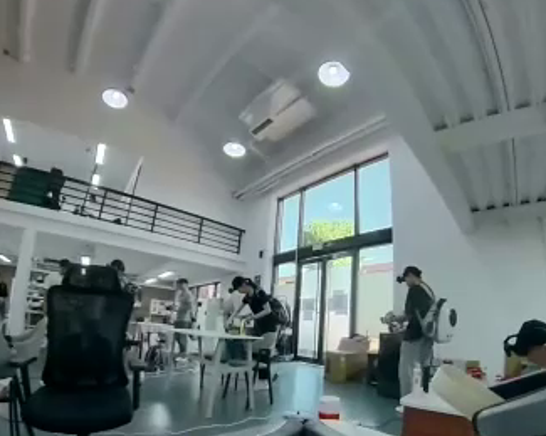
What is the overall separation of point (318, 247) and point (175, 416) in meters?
4.516

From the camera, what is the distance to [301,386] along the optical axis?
292.7 cm

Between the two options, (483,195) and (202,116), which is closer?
(483,195)

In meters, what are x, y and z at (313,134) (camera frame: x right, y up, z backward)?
(0.903, 1.971, -6.050)

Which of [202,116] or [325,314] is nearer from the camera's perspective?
[325,314]

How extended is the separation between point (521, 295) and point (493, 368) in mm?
1065

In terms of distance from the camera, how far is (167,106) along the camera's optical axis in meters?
6.237

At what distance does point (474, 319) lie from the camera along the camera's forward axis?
265.2 centimetres

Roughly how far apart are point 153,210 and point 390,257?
547.8 centimetres

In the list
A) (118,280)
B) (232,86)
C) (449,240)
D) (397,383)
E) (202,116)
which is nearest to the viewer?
(118,280)

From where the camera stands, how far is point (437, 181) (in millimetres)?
2359

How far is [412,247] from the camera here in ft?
12.339

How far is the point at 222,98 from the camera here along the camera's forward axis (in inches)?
234.47

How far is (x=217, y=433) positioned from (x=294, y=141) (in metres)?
6.250

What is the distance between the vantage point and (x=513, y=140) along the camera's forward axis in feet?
6.027

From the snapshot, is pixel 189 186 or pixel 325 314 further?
pixel 189 186

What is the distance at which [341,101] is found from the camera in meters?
5.238

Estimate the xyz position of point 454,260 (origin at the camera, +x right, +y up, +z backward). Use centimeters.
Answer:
(268.0, -49.7, -318.8)

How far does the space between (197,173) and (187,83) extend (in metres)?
2.416

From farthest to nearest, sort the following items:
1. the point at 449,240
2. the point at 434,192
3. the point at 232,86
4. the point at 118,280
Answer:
the point at 232,86 > the point at 434,192 > the point at 449,240 > the point at 118,280

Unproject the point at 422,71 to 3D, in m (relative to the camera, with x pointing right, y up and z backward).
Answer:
(0.981, 1.090, -1.583)

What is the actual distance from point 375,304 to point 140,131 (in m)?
6.783

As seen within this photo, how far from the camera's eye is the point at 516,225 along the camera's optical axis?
8.862 feet
